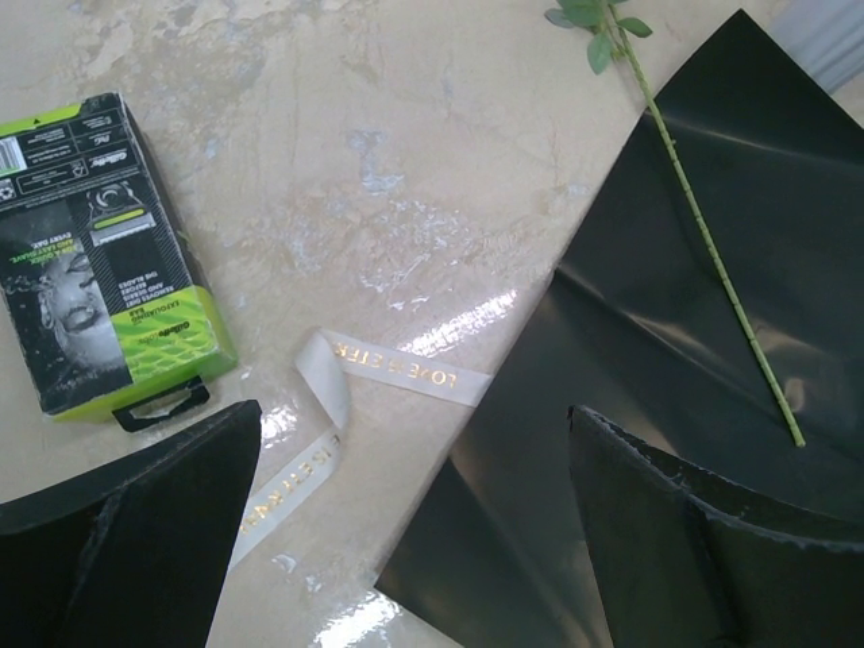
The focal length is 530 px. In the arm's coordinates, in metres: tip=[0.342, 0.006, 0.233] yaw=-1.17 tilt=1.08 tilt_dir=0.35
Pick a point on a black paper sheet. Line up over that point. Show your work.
Black paper sheet: at (631, 336)
Spot straight below the gripper: (388, 436)
Offset right in the image ≈ 0.182 m
Offset up in the image ≈ 0.076 m
Image right, in the arm's axes = (cos(yaw), sin(yaw)) = (cos(-1.17), sin(-1.17)) = (0.390, -0.921)
Image up, in the arm's axes = (-sin(yaw), cos(yaw)) = (0.921, 0.390)
Move = offset right × image right + offset up × image up = 0.182 × (0.390, -0.921) + 0.076 × (0.921, 0.390) = (0.141, -0.138) m
Goal = tip + move = (0.342, 0.006) + (0.141, -0.138) = (0.483, -0.132) m
Length of the move = √(0.141² + (-0.138)²) = 0.197 m
Lined up to begin with (within 0.02 m)? 0.197 ≥ 0.02, so no
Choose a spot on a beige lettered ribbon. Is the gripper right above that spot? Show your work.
Beige lettered ribbon: at (331, 354)
Spot straight below the gripper: (388, 436)
Offset right in the image ≈ -0.040 m
Offset up in the image ≈ 0.052 m
Image right, in the arm's axes = (cos(yaw), sin(yaw)) = (cos(-1.17), sin(-1.17)) = (0.390, -0.921)
Image up, in the arm's axes = (-sin(yaw), cos(yaw)) = (0.921, 0.390)
Move = offset right × image right + offset up × image up = -0.040 × (0.390, -0.921) + 0.052 × (0.921, 0.390) = (0.032, 0.057) m
Goal = tip + move = (0.342, 0.006) + (0.032, 0.057) = (0.374, 0.063) m
Length of the move = √(0.032² + 0.057²) = 0.065 m
Lined up (within 0.02 m)? 0.065 ≥ 0.02, so no
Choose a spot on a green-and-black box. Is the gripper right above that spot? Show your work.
Green-and-black box: at (118, 323)
Spot straight below the gripper: (388, 436)
Offset right in the image ≈ -0.158 m
Offset up in the image ≈ 0.059 m
Image right, in the arm's axes = (cos(yaw), sin(yaw)) = (cos(-1.17), sin(-1.17)) = (0.390, -0.921)
Image up, in the arm's axes = (-sin(yaw), cos(yaw)) = (0.921, 0.390)
Move = offset right × image right + offset up × image up = -0.158 × (0.390, -0.921) + 0.059 × (0.921, 0.390) = (-0.007, 0.169) m
Goal = tip + move = (0.342, 0.006) + (-0.007, 0.169) = (0.335, 0.175) m
Length of the move = √((-0.007)² + 0.169²) = 0.169 m
Lined up (within 0.02 m)? 0.169 ≥ 0.02, so no
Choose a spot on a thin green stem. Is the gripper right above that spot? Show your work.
Thin green stem: at (623, 33)
Spot straight below the gripper: (388, 436)
Offset right in the image ≈ 0.187 m
Offset up in the image ≈ 0.333 m
Image right, in the arm's axes = (cos(yaw), sin(yaw)) = (cos(-1.17), sin(-1.17)) = (0.390, -0.921)
Image up, in the arm's axes = (-sin(yaw), cos(yaw)) = (0.921, 0.390)
Move = offset right × image right + offset up × image up = 0.187 × (0.390, -0.921) + 0.333 × (0.921, 0.390) = (0.380, -0.042) m
Goal = tip + move = (0.342, 0.006) + (0.380, -0.042) = (0.722, -0.036) m
Length of the move = √(0.380² + (-0.042)²) = 0.382 m
Lined up (within 0.02 m)? 0.382 ≥ 0.02, so no
